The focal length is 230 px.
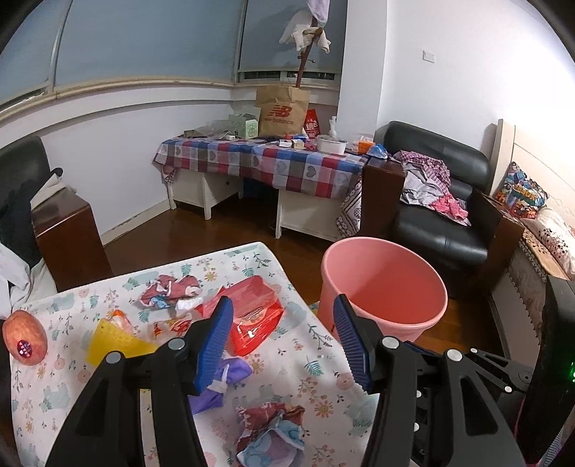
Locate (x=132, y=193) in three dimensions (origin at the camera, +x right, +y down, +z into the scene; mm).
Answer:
(-1026, -274, 1247)

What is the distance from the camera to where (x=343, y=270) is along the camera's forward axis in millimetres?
430

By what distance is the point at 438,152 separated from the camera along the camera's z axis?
113.5cm

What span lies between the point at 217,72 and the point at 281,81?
0.552m

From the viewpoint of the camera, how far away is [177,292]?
27.4 cm

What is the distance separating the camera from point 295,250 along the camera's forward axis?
50.14 inches

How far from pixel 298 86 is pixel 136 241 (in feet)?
5.020

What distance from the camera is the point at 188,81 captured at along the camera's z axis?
1.230m

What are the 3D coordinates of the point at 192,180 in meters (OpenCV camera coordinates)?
(-0.624, -0.357, 1.392)

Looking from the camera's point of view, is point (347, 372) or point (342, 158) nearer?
point (347, 372)

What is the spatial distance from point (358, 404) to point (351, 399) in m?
0.010

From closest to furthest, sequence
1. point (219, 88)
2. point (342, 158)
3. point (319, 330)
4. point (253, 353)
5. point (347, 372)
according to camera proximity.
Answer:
point (347, 372)
point (253, 353)
point (319, 330)
point (342, 158)
point (219, 88)

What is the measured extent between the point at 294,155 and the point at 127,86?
107.9 centimetres

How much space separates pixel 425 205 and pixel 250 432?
121.2 cm

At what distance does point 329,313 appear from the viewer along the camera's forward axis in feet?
1.073

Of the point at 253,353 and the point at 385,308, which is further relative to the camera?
the point at 385,308

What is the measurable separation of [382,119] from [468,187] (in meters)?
0.755

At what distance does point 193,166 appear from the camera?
1.298m

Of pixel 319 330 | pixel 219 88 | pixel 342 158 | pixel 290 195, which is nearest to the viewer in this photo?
pixel 319 330

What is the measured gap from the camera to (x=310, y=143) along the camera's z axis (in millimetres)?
1291

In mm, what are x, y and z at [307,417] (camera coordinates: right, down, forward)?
(21, 190, 178)

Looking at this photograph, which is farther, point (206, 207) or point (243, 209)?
point (243, 209)

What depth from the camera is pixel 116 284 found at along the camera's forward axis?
0.283m
